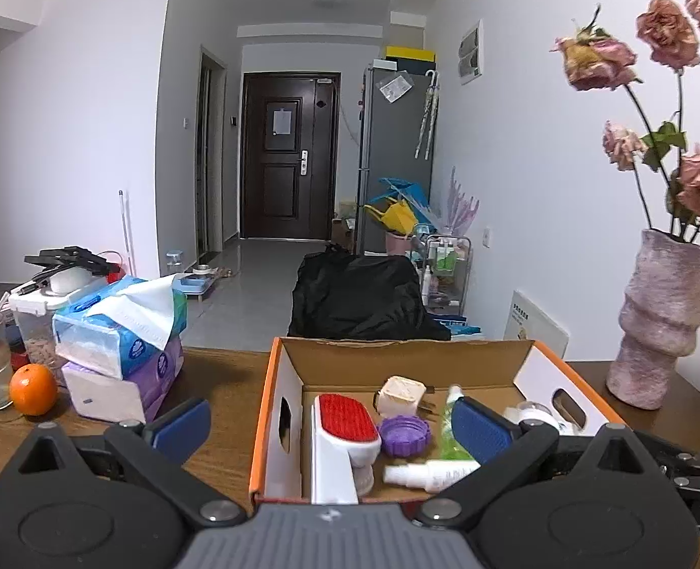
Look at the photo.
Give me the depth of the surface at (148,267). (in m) Around 2.411 m.
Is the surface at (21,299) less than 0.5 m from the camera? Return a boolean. True
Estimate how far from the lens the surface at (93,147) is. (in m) Around 2.093 m.
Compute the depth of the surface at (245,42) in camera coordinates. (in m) Around 3.704 m.
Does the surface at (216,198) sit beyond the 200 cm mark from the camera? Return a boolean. True
